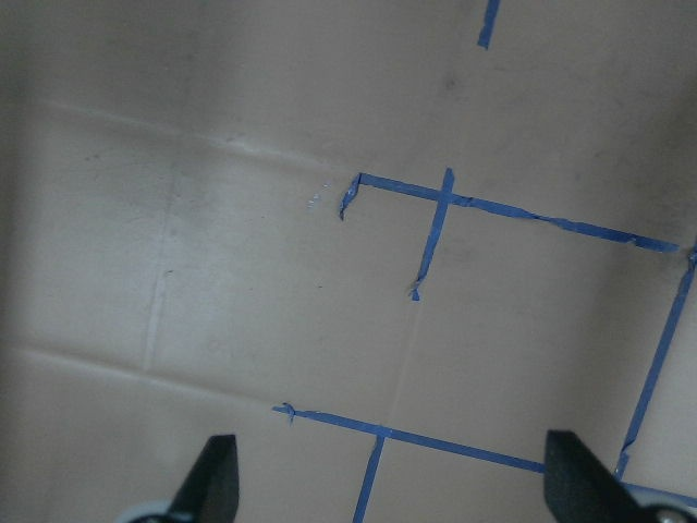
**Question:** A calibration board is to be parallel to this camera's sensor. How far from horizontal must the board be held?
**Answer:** 10 degrees

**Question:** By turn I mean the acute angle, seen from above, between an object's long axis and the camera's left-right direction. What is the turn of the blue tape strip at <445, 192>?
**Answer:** 75 degrees

